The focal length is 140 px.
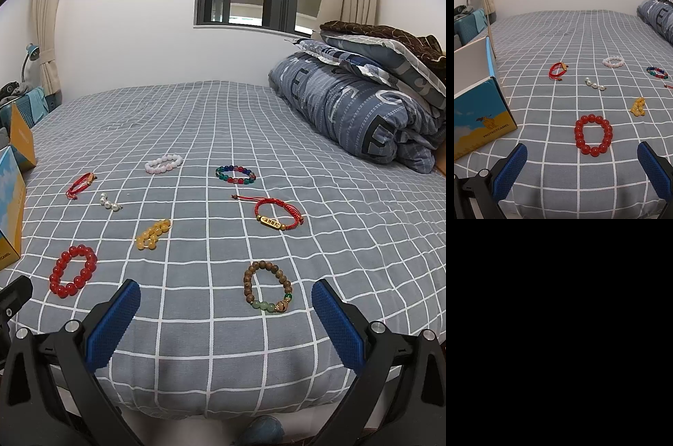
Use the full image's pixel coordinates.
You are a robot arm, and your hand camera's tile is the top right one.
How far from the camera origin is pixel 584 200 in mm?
147

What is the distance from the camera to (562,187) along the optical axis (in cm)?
15.9

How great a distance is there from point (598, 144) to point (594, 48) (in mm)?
400

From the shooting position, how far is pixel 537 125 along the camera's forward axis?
23.8 centimetres

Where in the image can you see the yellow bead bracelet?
(638, 107)

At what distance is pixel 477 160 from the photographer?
192 millimetres

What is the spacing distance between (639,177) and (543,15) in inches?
47.88

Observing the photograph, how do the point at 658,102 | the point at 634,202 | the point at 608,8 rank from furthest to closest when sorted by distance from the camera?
the point at 608,8 > the point at 658,102 > the point at 634,202

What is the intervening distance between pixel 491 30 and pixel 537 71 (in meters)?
0.936

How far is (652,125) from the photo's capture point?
0.212 m

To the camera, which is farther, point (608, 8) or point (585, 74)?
point (608, 8)

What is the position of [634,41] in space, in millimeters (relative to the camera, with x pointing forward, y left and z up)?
(568, -356, 357)

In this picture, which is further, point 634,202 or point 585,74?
point 585,74

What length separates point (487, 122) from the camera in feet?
0.632

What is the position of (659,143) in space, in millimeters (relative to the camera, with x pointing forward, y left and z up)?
(181, -159, -60)

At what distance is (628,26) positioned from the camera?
0.757 metres

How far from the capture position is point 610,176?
15.9 centimetres

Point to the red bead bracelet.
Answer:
(593, 138)

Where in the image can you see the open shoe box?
(462, 112)

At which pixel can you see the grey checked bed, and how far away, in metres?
(605, 28), 0.716 metres

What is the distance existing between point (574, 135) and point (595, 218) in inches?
5.23
